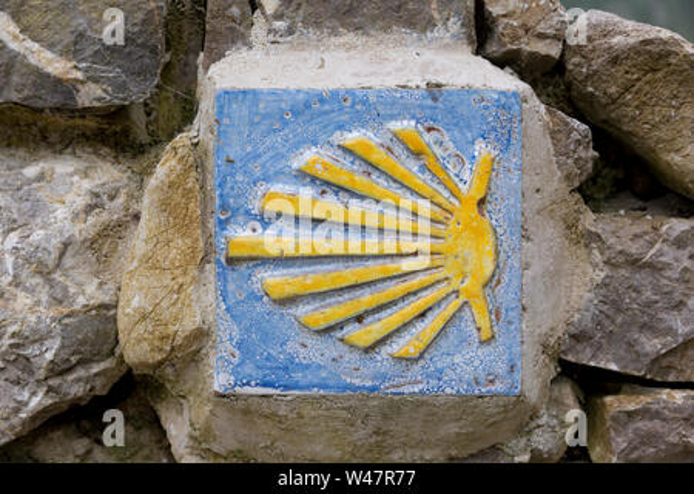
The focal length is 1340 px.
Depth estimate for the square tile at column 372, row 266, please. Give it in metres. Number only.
0.654

